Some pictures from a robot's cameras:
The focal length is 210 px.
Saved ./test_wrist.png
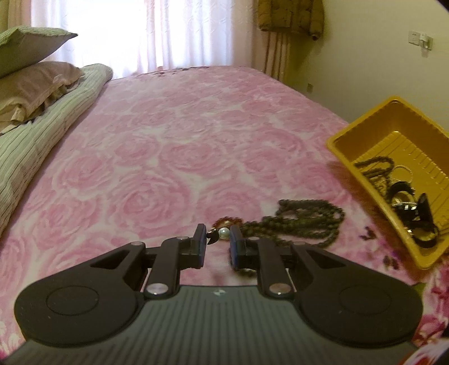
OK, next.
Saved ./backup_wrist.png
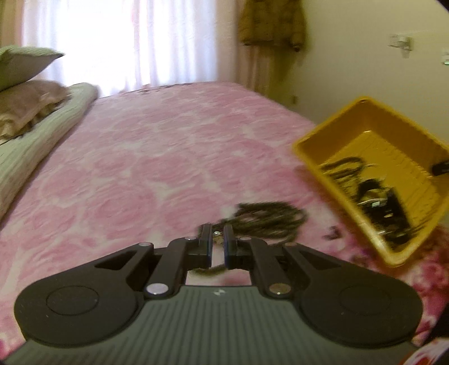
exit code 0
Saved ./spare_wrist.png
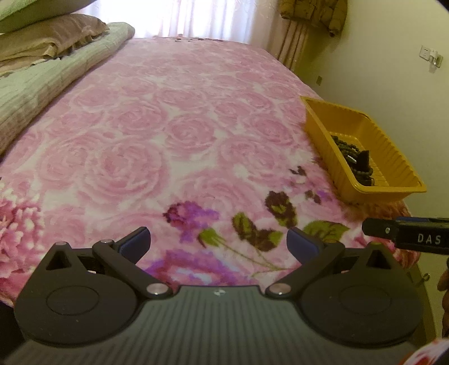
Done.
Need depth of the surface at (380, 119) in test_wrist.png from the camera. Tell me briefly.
It's about 29.6 centimeters away.
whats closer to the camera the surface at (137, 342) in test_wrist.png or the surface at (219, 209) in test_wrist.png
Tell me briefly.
Looks like the surface at (137, 342) in test_wrist.png.
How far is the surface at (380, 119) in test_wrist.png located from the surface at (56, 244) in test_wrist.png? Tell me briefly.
Roughly 55.9 centimeters in a straight line.
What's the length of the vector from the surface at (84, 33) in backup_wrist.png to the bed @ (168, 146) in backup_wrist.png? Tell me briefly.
Roughly 165.8 centimeters.
